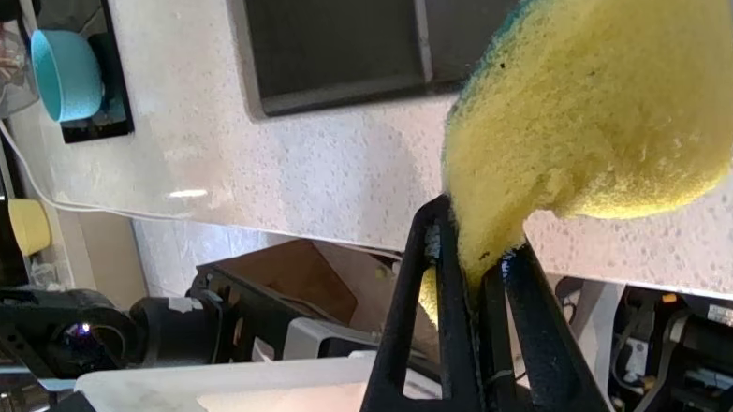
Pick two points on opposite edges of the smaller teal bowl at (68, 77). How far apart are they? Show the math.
Real span ≈ 11.8 cm
Edges: (58, 30), (77, 119)
Span in pixels = sqrt((77 - 58)^2 + (119 - 30)^2) = 91 px
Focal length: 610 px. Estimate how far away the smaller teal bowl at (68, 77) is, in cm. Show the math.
Distance from the camera = focal length * real span / span in pixels = 610 * 11.8 / 91 = 79.1 cm
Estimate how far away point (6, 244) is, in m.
1.44
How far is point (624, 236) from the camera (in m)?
0.31
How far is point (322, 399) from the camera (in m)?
0.42
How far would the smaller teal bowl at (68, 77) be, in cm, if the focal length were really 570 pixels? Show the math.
Distance from the camera = focal length * real span / span in pixels = 570 * 11.8 / 91 = 73.9 cm
